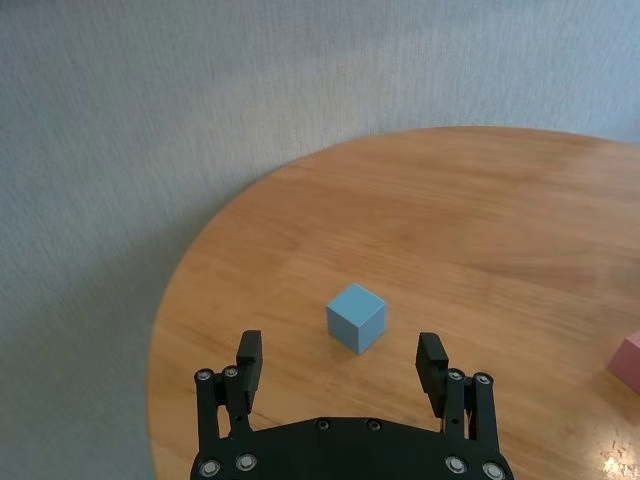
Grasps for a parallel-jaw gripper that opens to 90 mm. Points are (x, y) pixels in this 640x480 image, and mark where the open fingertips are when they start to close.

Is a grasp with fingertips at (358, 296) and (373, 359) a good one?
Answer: Yes

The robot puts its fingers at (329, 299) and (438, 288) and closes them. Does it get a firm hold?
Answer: No

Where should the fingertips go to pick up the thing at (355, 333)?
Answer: [[297, 334], [416, 321]]

